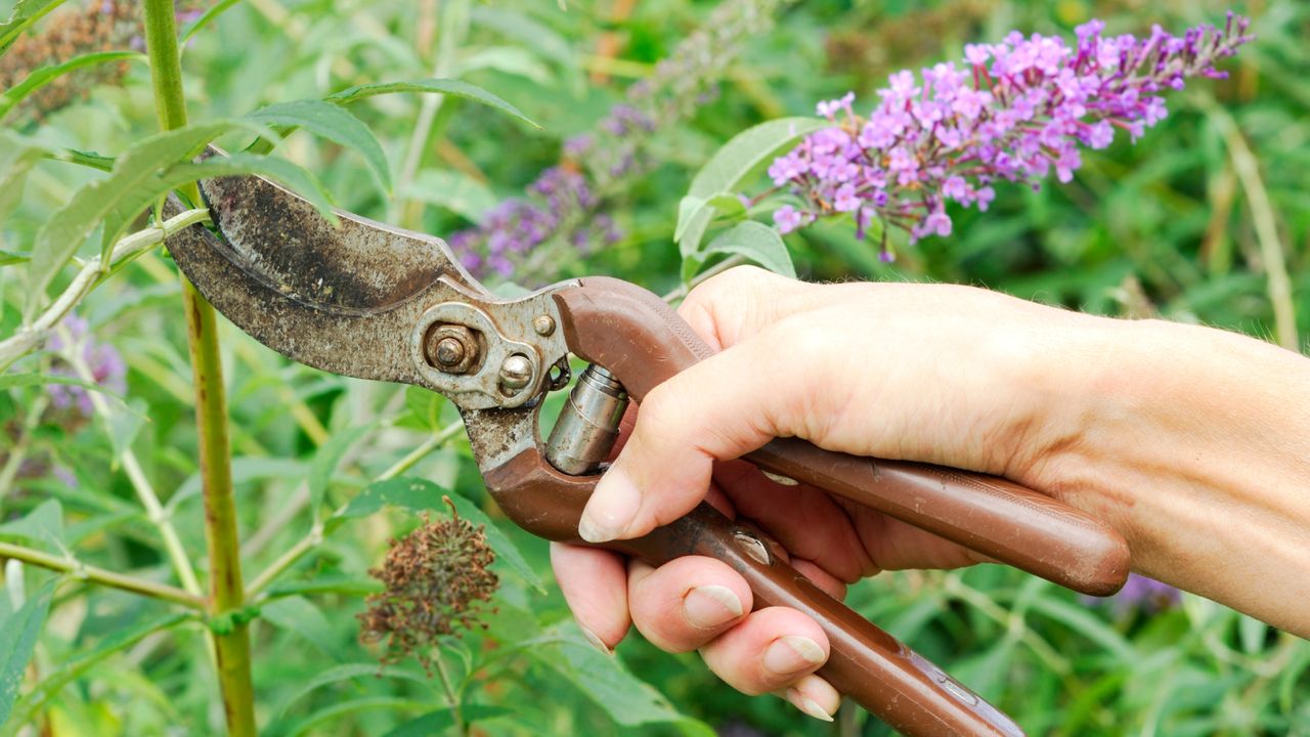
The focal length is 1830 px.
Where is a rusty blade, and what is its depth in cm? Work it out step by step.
Location: (317, 278)
Endpoints: (171, 205), (482, 294)
Span in pixels = sqrt((482 - 171)^2 + (294 - 205)^2) = 323 px
True span ≈ 6.7 cm
Depth = focal length * true span / span in pixels = 1830 * 6.7 / 323 = 38.0 cm
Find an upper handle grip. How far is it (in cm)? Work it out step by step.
Location: (862, 481)
Endpoints: (556, 301), (1122, 583)
Span in pixels = sqrt((1122 - 556)^2 + (583 - 301)^2) = 632 px
True span ≈ 12.9 cm
Depth = focal length * true span / span in pixels = 1830 * 12.9 / 632 = 37.4 cm
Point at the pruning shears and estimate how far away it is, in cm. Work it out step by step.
Location: (626, 359)
Endpoints: (174, 202), (1111, 589)
Span in pixels = sqrt((1111 - 174)^2 + (589 - 202)^2) = 1014 px
True span ≈ 21.1 cm
Depth = focal length * true span / span in pixels = 1830 * 21.1 / 1014 = 38.1 cm
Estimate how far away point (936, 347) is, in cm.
37.8
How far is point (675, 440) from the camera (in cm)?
37.0
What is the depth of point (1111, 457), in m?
0.394
